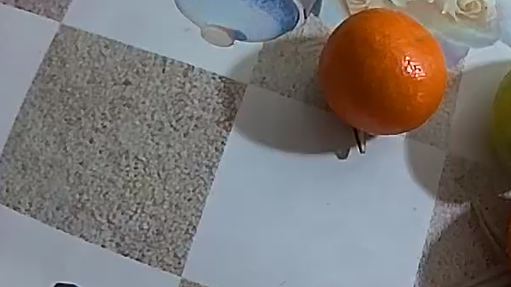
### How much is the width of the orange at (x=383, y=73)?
3.6 centimeters.

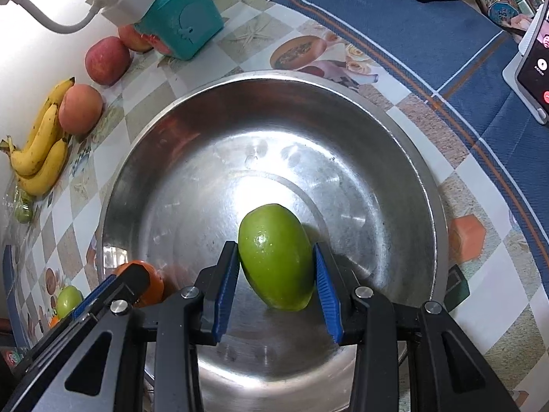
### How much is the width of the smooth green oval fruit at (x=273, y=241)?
3.5 centimeters.

